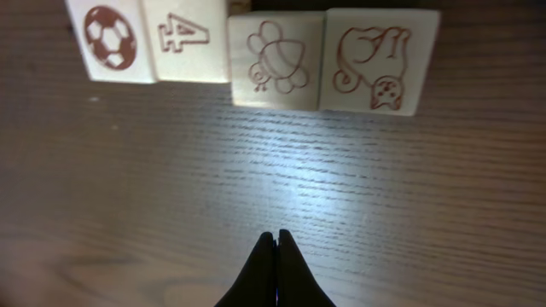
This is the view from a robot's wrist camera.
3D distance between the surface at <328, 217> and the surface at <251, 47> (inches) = 3.9
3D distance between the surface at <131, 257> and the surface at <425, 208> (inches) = 8.1
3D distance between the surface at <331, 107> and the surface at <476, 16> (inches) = 2.4
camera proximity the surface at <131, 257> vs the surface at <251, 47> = surface at <251, 47>
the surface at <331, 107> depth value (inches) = 3.6
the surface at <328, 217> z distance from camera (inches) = 5.9
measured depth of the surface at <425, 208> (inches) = 5.3
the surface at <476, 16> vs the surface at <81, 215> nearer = surface at <476, 16>
